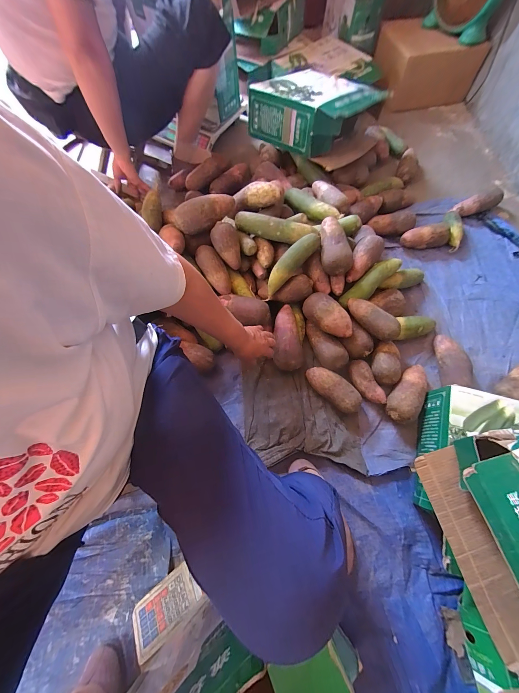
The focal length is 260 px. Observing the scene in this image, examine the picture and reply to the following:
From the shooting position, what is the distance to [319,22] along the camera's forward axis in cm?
136.6

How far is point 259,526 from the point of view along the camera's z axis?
0.246 metres

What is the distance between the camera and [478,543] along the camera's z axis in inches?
19.10

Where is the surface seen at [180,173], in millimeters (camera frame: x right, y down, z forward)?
(-294, -645, 979)

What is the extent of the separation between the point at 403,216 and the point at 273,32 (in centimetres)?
95.8

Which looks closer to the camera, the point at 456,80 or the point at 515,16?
the point at 515,16

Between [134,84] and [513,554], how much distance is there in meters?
1.353

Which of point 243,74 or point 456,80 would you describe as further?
point 243,74

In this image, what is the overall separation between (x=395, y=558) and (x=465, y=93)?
167.5 centimetres

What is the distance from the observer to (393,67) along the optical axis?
1036 millimetres

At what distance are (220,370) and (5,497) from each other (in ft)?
1.941

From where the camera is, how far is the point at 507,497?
0.389 meters

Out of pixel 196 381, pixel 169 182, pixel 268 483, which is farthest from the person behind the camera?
pixel 169 182

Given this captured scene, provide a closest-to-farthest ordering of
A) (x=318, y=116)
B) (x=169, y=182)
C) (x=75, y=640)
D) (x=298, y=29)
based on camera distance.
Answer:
(x=75, y=640), (x=318, y=116), (x=169, y=182), (x=298, y=29)

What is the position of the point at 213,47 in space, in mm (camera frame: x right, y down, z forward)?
(-130, -843, 741)

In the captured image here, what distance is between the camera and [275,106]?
0.822 meters

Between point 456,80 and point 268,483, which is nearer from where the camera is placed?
point 268,483

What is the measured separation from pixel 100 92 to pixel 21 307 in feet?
2.932

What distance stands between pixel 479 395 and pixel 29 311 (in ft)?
2.432

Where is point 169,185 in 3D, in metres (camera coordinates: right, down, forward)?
(-0.352, -0.627, 1.021)

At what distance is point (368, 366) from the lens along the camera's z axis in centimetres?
69.9

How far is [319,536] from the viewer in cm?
23.9

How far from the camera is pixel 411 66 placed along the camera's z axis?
1009mm
